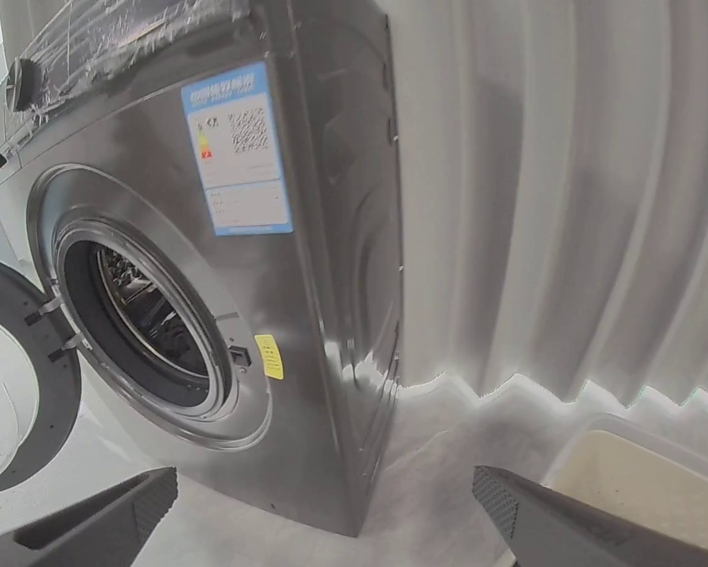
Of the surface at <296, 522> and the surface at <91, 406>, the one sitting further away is the surface at <91, 406>.
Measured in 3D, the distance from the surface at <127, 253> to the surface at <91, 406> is 88.0 cm.
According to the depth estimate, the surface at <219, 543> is 48.8 cm from the camera.
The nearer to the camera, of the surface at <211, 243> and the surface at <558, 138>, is the surface at <211, 243>.
